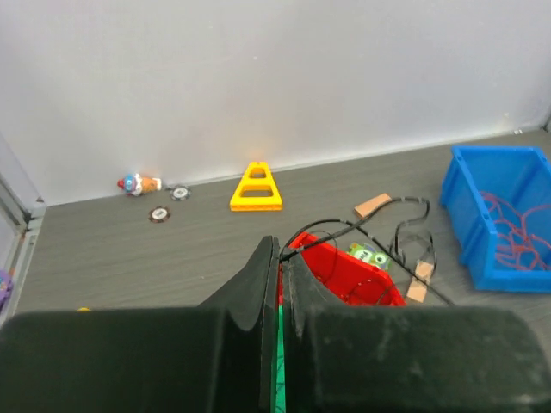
Q1. Find the distance between the surface at (375, 105) and the camera. Roughly is fine.
A1. The depth is 75 cm.

Q2. ok so the surface at (475, 65) and the surface at (128, 42), which one is further away from the camera in this shot
A2. The farther one is the surface at (475, 65).

Q3. I'd like the distance from the camera to the surface at (93, 142). Roughly is fine.
A3. 67 cm.

Q4. Please tell me the depth of the surface at (381, 207) as seen from the camera. Roughly is fine.
A4. That's 69 cm.

